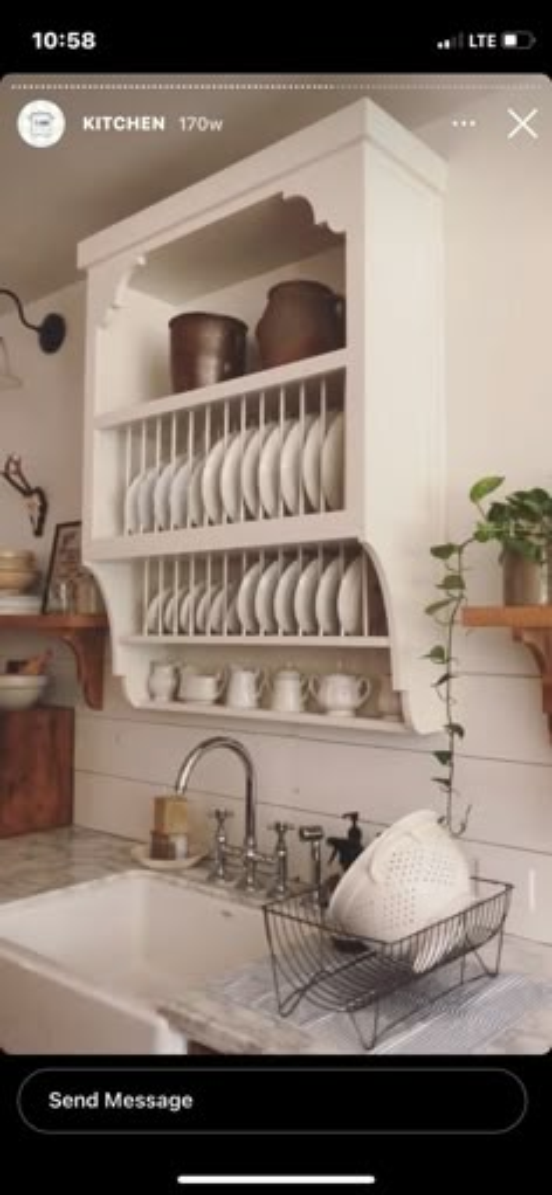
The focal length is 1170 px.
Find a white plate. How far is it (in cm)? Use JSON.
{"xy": [333, 464], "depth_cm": 255.1}
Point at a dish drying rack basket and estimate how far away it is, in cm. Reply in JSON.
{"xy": [373, 959], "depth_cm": 223.7}
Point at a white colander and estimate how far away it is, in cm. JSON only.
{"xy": [403, 880], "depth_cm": 213.5}
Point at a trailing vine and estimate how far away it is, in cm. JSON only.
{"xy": [445, 646], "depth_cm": 258.4}
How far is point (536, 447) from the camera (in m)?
2.496
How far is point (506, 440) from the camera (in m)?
2.549
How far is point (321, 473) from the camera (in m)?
2.558
